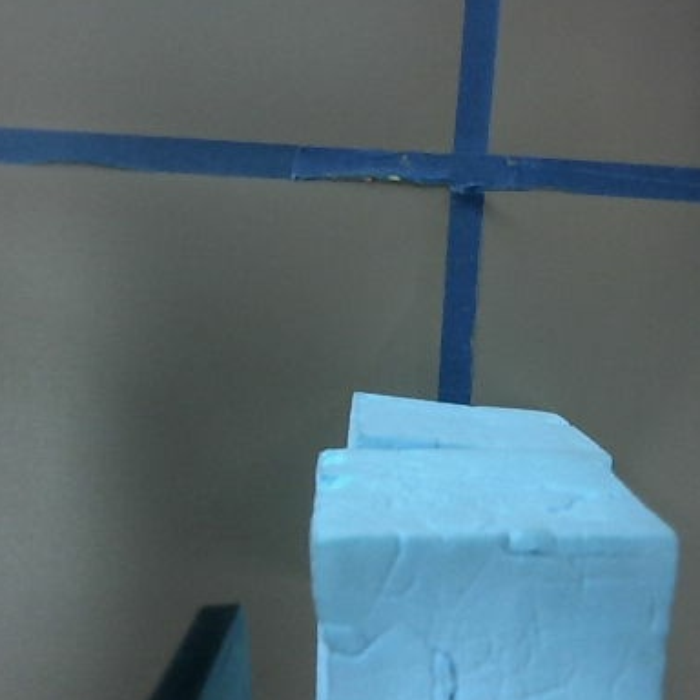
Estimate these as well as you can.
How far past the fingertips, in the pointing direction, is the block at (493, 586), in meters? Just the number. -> 0.013
